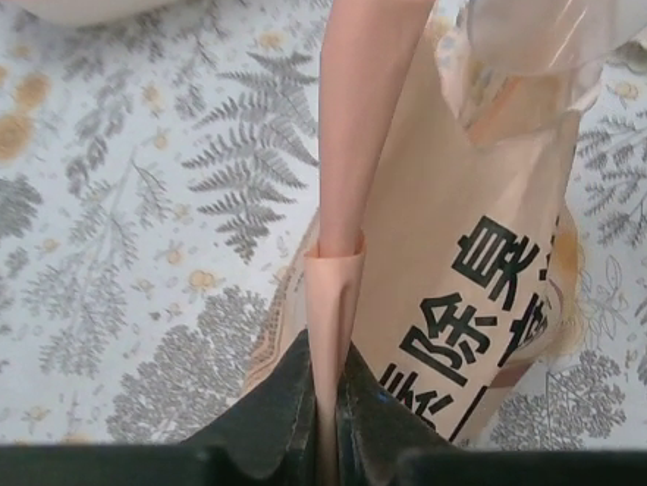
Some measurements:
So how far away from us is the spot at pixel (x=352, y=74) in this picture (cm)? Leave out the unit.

9.9

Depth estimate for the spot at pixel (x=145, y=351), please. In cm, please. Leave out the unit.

37.5

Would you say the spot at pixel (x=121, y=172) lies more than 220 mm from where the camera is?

Yes.

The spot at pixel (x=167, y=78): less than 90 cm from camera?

Yes.

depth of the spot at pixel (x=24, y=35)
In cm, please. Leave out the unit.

47.4

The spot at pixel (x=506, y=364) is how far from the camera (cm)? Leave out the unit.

17.0

